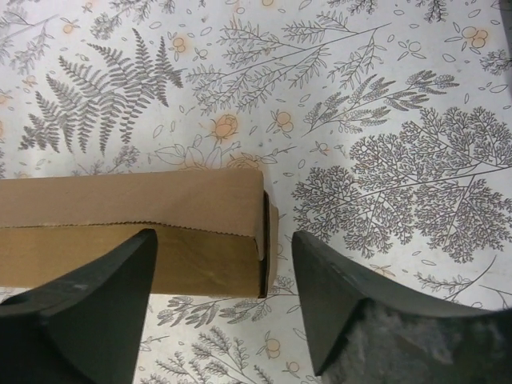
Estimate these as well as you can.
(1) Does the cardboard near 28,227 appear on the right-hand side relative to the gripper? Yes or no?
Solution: no
